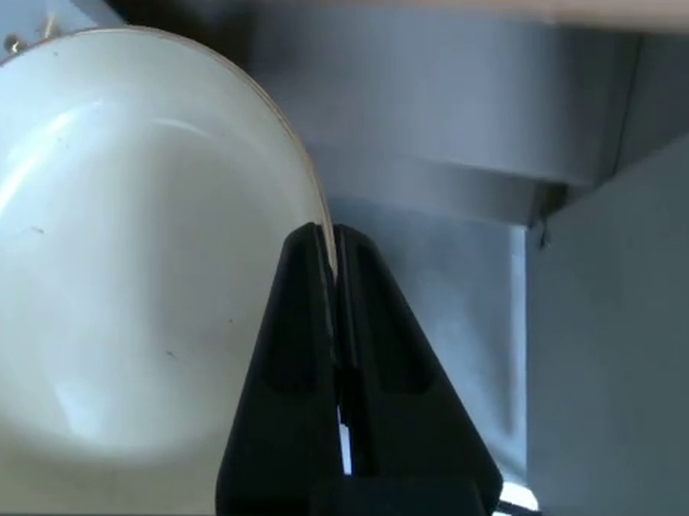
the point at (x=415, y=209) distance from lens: 0.81 m
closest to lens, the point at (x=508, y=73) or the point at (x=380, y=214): the point at (x=508, y=73)
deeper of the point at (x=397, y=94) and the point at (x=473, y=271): the point at (x=473, y=271)
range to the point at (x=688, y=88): 0.37 m
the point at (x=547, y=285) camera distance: 0.63 m
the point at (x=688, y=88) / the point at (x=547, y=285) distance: 0.30 m
